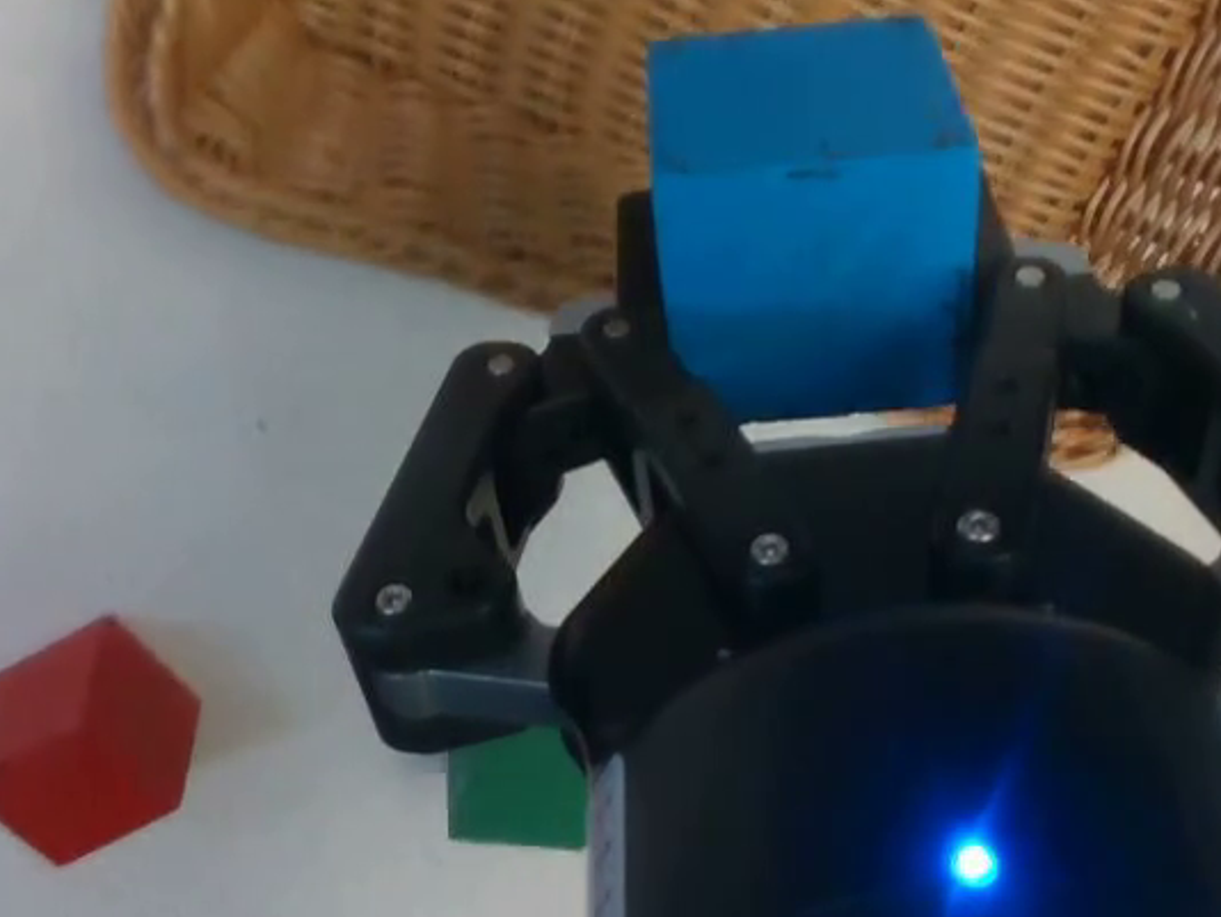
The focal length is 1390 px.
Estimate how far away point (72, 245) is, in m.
0.394
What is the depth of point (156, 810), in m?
0.451
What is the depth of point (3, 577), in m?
0.455
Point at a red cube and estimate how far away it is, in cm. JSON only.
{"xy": [78, 748], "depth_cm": 43.4}
